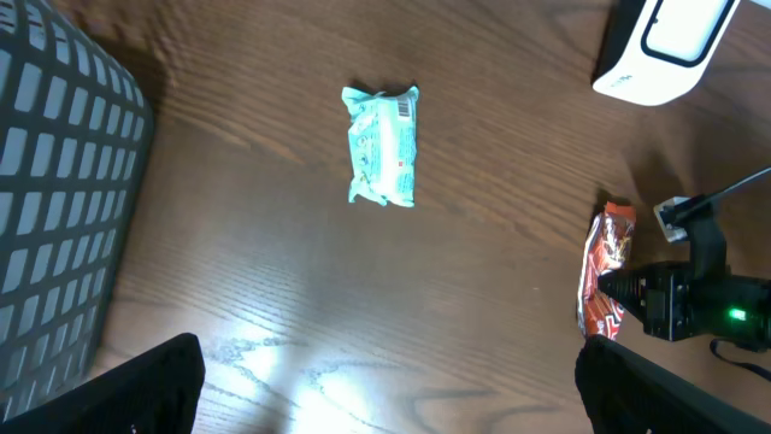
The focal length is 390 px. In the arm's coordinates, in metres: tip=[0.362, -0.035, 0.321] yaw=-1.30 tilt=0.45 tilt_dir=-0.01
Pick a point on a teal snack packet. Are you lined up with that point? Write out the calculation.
Teal snack packet: pixel (383, 115)
Going straight down, the gripper lands at: (344, 238)
Error right in the image ≈ 0.036 m
Error up in the image ≈ 0.125 m
Image right, in the arm's axes = (cos(yaw), sin(yaw)) = (cos(-1.30), sin(-1.30)) = (0.267, -0.964)
Image up, in the arm's axes = (-sin(yaw), cos(yaw)) = (0.964, 0.267)
Move = error right · image right + error up · image up = 0.036 · (0.267, -0.964) + 0.125 · (0.964, 0.267) = (0.130, -0.001) m
Target = tip + move = (0.362, -0.035) + (0.130, -0.001) = (0.492, -0.036) m
Distance to move = √(0.130² + (-0.001)²) = 0.130 m
Lined up (within 0.02 m)? 0.130 ≥ 0.02, so no
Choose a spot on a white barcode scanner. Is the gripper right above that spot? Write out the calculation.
White barcode scanner: pixel (665, 31)
Going straight down, the gripper lands at: (344, 238)
Error right in the image ≈ 0.302 m
Error up in the image ≈ 0.206 m
Image right, in the arm's axes = (cos(yaw), sin(yaw)) = (cos(-1.30), sin(-1.30)) = (0.267, -0.964)
Image up, in the arm's axes = (-sin(yaw), cos(yaw)) = (0.964, 0.267)
Move = error right · image right + error up · image up = 0.302 · (0.267, -0.964) + 0.206 · (0.964, 0.267) = (0.279, -0.236) m
Target = tip + move = (0.362, -0.035) + (0.279, -0.236) = (0.641, -0.271) m
Distance to move = √(0.279² + (-0.236)²) = 0.365 m
Lined up (within 0.02 m)? 0.365 ≥ 0.02, so no
